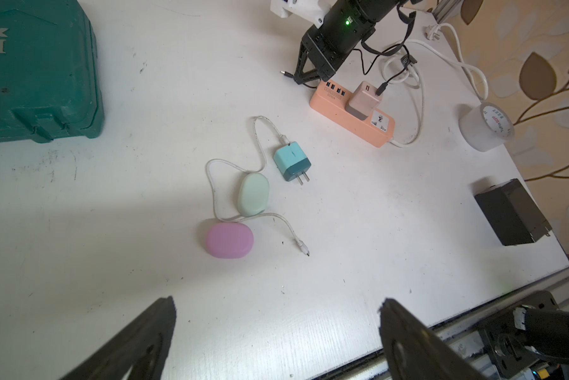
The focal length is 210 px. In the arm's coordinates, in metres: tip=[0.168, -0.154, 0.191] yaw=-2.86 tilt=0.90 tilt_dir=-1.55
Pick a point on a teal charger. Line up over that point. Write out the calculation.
Teal charger: pixel (291, 161)
Going straight down, the gripper lands at: (231, 292)
Gap right in the picture ≈ 0.072 m
Gap up in the picture ≈ 0.163 m
Picture right, in the arm's axes = (cos(yaw), sin(yaw)) = (cos(-2.86), sin(-2.86)) = (-0.961, -0.278)
Picture up, in the arm's axes = (-sin(yaw), cos(yaw)) = (0.278, -0.961)
Move = gap right · picture right + gap up · picture up = 0.072 · (-0.961, -0.278) + 0.163 · (0.278, -0.961) = (-0.024, -0.177) m
Target = tip + move = (0.168, -0.154) + (-0.024, -0.177) = (0.144, -0.331) m
Length of the move = √((-0.024)² + (-0.177)²) = 0.179 m
Lined up before the move (within 0.02 m)? 0.179 ≥ 0.02, so no
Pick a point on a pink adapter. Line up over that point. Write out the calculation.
Pink adapter: pixel (364, 100)
Going straight down, the gripper lands at: (231, 292)
Gap right in the picture ≈ 0.178 m
Gap up in the picture ≈ 0.257 m
Picture right, in the arm's axes = (cos(yaw), sin(yaw)) = (cos(-2.86), sin(-2.86)) = (-0.961, -0.278)
Picture up, in the arm's axes = (-sin(yaw), cos(yaw)) = (0.278, -0.961)
Move = gap right · picture right + gap up · picture up = 0.178 · (-0.961, -0.278) + 0.257 · (0.278, -0.961) = (-0.100, -0.296) m
Target = tip + move = (0.168, -0.154) + (-0.100, -0.296) = (0.068, -0.450) m
Length of the move = √((-0.100)² + (-0.296)²) = 0.312 m
Lined up before the move (within 0.02 m)? 0.312 ≥ 0.02, so no
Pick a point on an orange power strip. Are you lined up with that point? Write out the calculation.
Orange power strip: pixel (335, 110)
Going straight down, the gripper lands at: (231, 292)
Gap right in the picture ≈ 0.157 m
Gap up in the picture ≈ 0.271 m
Picture right, in the arm's axes = (cos(yaw), sin(yaw)) = (cos(-2.86), sin(-2.86)) = (-0.961, -0.278)
Picture up, in the arm's axes = (-sin(yaw), cos(yaw)) = (0.278, -0.961)
Move = gap right · picture right + gap up · picture up = 0.157 · (-0.961, -0.278) + 0.271 · (0.278, -0.961) = (-0.076, -0.304) m
Target = tip + move = (0.168, -0.154) + (-0.076, -0.304) = (0.092, -0.458) m
Length of the move = √((-0.076)² + (-0.304)²) = 0.313 m
Lined up (within 0.02 m)? 0.313 ≥ 0.02, so no
